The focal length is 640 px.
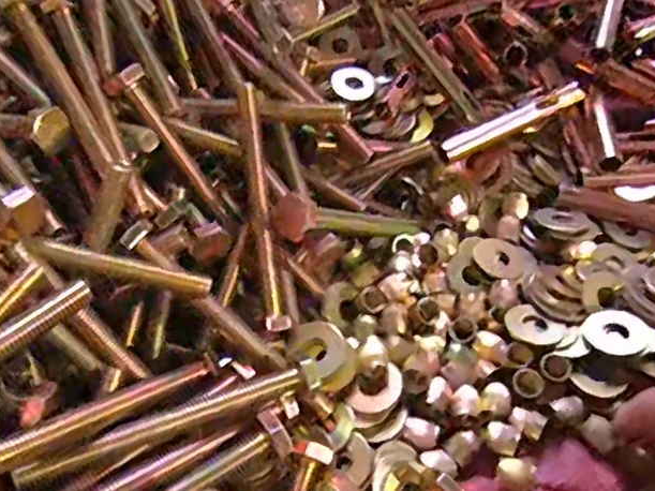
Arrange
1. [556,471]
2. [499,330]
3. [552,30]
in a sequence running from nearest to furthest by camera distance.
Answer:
[556,471]
[499,330]
[552,30]

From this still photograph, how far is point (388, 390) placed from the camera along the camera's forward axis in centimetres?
26.3

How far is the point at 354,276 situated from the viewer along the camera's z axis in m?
0.302

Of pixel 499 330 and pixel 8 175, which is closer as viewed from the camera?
pixel 8 175

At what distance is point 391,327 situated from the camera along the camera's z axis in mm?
280

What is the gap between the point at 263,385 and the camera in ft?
0.770

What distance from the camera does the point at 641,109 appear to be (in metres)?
0.342

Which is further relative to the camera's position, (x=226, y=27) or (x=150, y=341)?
(x=226, y=27)

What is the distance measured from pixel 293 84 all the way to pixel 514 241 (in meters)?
0.132

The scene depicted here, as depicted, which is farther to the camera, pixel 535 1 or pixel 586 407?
pixel 535 1

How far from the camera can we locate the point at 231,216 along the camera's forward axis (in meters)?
0.287

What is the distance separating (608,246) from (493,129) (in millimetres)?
81

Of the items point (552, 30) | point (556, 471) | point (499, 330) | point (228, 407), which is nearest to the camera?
point (228, 407)

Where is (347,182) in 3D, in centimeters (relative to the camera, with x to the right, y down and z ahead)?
(1.1, -3.3, 33.4)

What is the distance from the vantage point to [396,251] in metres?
0.305

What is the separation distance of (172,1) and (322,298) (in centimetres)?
15.7

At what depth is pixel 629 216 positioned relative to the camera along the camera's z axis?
32.5 cm

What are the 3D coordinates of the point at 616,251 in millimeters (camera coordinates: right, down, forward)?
(142, 3, 318)

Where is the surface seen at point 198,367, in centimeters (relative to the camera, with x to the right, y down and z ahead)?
(-5.0, 4.7, 24.7)

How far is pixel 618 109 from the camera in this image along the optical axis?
34.9cm

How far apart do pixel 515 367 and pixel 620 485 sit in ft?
0.186

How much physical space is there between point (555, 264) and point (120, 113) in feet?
0.704

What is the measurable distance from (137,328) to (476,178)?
18.6 centimetres
